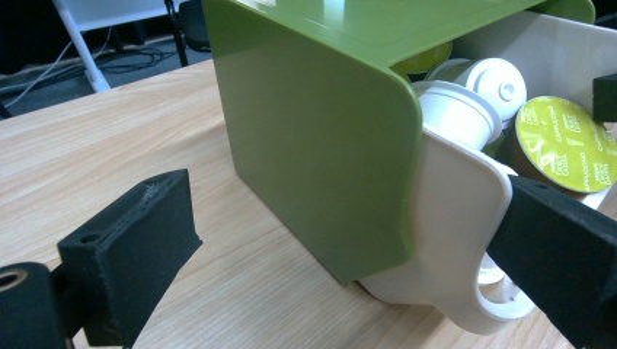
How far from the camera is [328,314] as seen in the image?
16.7cm

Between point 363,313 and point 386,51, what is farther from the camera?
point 363,313

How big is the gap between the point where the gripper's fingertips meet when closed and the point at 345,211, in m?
0.027

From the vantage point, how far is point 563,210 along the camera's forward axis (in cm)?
6.2

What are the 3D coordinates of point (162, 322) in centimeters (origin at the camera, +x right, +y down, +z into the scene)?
(-7.6, 7.7, 16.3)

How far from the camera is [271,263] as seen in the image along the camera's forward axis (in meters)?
0.188

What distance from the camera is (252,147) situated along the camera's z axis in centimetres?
19.2

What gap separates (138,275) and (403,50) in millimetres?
96

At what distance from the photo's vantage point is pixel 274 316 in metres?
0.166

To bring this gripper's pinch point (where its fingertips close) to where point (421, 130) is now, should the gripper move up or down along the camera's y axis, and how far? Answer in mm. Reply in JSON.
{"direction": "up", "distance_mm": 19}

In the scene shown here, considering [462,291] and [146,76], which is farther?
[146,76]

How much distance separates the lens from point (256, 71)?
0.147 meters

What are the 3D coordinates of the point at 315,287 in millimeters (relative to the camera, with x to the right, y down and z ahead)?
(4, 64, 178)

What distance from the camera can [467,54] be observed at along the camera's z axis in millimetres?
196

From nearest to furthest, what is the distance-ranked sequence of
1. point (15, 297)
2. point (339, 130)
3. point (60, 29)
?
point (15, 297)
point (339, 130)
point (60, 29)

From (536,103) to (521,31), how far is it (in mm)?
44

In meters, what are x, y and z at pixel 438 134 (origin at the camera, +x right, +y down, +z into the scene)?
(0.033, -0.010, 0.080)

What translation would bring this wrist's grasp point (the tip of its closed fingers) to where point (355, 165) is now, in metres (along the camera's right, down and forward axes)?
(0.008, -0.011, 0.004)

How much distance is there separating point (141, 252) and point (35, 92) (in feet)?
6.462

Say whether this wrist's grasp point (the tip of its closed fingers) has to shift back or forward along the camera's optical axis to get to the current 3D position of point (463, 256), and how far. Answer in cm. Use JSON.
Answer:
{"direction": "back", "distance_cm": 2.5}

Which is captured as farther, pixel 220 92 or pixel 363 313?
pixel 220 92

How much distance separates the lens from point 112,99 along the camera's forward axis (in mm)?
317

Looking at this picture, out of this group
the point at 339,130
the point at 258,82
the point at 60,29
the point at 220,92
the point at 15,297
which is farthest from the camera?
the point at 60,29

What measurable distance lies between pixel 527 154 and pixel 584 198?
0.103ft

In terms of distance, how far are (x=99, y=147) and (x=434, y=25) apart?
0.268 meters

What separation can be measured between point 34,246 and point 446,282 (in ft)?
0.769

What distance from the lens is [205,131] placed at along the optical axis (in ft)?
0.921
